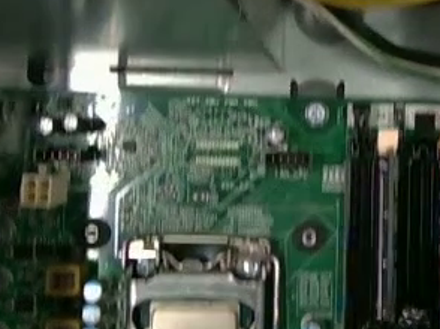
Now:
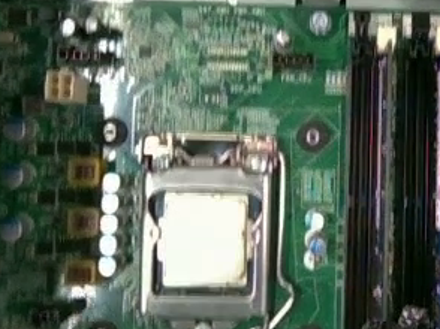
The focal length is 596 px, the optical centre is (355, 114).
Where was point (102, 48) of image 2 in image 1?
[83, 144]
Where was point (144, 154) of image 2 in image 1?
[128, 258]
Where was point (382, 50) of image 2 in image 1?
[383, 153]
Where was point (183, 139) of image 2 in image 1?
[170, 243]
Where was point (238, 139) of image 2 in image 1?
[229, 242]
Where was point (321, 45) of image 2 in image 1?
[317, 138]
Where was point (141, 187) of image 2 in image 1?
[125, 293]
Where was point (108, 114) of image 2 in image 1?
[90, 214]
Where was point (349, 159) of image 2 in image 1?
[347, 260]
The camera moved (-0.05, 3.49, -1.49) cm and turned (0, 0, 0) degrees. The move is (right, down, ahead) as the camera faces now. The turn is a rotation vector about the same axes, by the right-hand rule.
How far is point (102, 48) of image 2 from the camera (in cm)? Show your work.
In image 1: (83, 144)
Lens distortion: small
Without the rotation = (83, 144) rotated by (0, 0, 0) degrees = (83, 144)
Disparity in y = 144 - 48 = 96 px
Pixels from centre = 144 - 114 = 30 px
Depth = (focal length * move down - pixels from centre * move ahead) / disparity = (596 * 3.49 - 30 * (-1.49)) / 96 = (2080.04 - (-44.7)) / 96 = 2124.74 / 96 = 22.1 cm
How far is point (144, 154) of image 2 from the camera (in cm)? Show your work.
In image 1: (128, 258)
Lens distortion: small
Without the rotation = (128, 258) rotated by (0, 0, 0) degrees = (128, 258)
Disparity in y = 258 - 154 = 104 px
Pixels from centre = 258 - 114 = 144 px
Depth = (focal length * move down - pixels from centre * move ahead) / disparity = (596 * 3.49 - 144 * (-1.49)) / 104 = (2080.04 - (-214.56)) / 104 = 2294.6 / 104 = 22.1 cm
